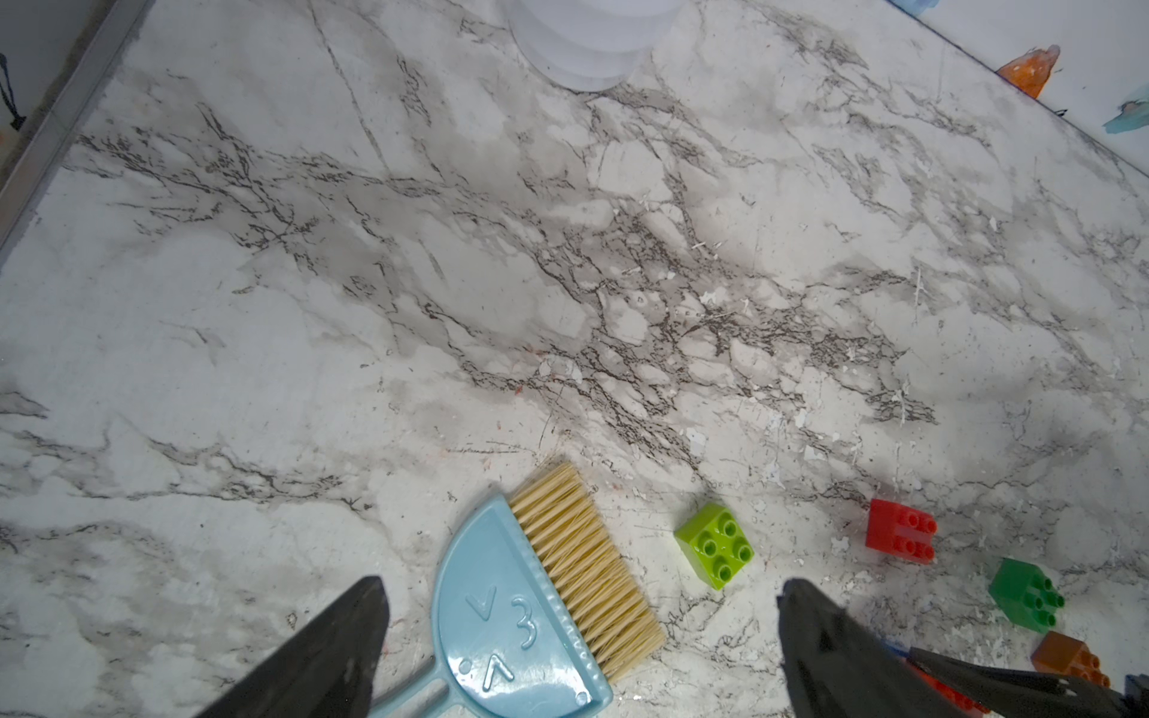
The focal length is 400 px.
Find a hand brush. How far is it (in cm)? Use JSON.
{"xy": [544, 621], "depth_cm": 21.6}
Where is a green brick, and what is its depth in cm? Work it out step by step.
Pixel: (712, 539)
Edge pixels: (692, 566), (738, 526)
Apparent span = √((738 − 692)² + (566 − 526)²) = 61 px
Actual span ≈ 3.4 cm
Distance from the camera = focal length × actual span / apparent span = 400 × 3.4 / 61 = 22.3 cm
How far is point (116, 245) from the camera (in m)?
0.196
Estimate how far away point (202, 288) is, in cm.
20.2
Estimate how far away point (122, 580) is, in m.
0.182
